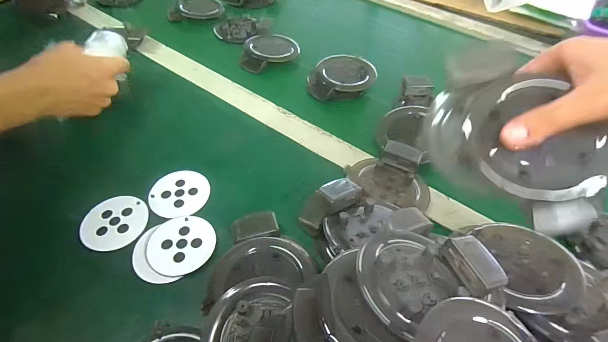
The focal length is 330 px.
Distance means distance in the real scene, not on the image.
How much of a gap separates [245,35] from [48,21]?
357 mm

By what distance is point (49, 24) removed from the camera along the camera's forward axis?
0.587 m

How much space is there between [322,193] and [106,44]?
1.095 feet

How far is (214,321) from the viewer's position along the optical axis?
0.240 metres

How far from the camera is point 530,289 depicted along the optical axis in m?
0.265

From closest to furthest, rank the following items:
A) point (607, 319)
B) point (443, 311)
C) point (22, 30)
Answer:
point (443, 311), point (607, 319), point (22, 30)

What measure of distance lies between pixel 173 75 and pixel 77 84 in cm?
14.4

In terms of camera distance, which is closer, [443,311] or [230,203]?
[443,311]

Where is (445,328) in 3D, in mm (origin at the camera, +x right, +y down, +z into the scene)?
(86, 96, 199)

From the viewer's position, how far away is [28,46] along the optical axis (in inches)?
22.84

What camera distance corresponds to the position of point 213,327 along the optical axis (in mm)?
238

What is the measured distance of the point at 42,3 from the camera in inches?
22.60

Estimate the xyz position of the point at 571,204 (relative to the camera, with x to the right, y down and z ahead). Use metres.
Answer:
(0.176, 0.022, 0.215)

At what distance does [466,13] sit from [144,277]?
0.706m

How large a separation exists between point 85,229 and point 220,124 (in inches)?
7.51

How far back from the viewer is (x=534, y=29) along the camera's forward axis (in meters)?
0.597

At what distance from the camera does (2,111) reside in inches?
12.12

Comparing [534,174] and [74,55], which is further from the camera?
[74,55]

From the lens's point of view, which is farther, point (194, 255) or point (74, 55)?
point (74, 55)

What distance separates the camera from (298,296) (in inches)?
9.49

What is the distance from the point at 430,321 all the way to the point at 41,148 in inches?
16.50

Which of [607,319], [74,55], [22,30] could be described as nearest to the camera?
[607,319]

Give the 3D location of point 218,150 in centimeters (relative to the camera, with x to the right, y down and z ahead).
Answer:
(-10.4, -2.4, 39.6)
